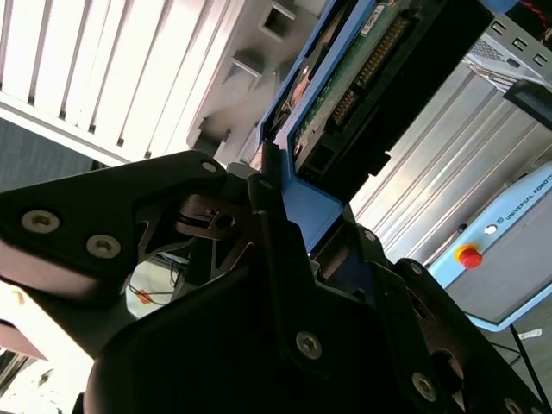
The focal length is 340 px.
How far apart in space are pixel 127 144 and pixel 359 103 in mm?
426

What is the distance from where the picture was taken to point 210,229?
0.107 m

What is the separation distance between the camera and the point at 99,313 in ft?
0.225

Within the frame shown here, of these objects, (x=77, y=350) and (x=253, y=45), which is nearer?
(x=77, y=350)

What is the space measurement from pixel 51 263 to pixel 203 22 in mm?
399

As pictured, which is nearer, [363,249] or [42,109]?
[363,249]

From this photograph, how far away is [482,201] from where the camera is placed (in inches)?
20.23

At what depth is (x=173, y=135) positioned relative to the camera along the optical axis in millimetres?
464

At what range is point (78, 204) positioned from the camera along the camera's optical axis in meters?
0.075

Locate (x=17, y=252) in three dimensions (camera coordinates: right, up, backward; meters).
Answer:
(-0.047, -0.009, -0.062)

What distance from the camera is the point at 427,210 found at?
52.3cm

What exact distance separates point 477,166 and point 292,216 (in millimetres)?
454

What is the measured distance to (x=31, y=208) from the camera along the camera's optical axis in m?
0.069

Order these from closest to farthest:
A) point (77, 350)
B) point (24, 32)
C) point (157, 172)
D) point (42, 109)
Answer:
point (77, 350) < point (157, 172) < point (24, 32) < point (42, 109)

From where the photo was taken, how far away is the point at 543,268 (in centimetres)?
55.2

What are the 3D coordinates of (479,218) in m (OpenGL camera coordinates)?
(0.292, -0.020, -0.485)

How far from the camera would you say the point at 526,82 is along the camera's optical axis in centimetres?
29.3

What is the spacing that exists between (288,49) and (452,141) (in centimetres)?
25.5

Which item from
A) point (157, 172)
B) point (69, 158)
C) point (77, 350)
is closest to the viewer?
point (77, 350)

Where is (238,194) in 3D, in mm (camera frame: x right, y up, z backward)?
(-12, 3, -113)

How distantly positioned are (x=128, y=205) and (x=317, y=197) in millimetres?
70

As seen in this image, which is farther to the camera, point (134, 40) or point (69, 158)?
point (69, 158)

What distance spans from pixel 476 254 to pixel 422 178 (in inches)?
5.39
